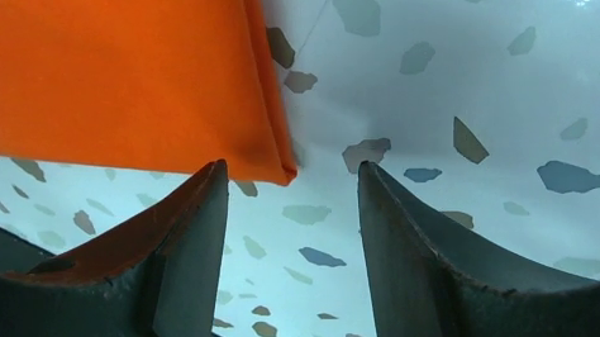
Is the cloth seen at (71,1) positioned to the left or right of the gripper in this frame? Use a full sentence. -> Relative to my fingers, the cloth seen at (71,1) is on my left.
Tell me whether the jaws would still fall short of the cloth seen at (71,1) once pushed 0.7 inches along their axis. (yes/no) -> yes
